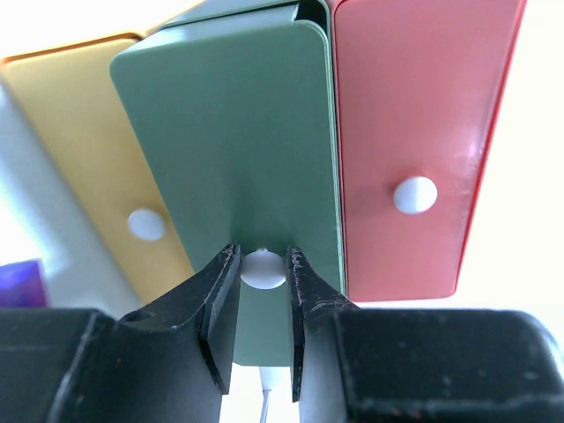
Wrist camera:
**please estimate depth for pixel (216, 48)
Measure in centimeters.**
approx. 10.8 centimeters

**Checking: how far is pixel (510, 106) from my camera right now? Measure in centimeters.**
approx. 50.3 centimeters

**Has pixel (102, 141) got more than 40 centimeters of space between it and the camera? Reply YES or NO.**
NO

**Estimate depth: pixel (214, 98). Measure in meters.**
approx. 0.117 meters

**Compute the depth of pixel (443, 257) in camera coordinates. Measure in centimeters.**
approx. 20.8 centimeters

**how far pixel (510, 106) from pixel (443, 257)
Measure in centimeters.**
approx. 42.5 centimeters

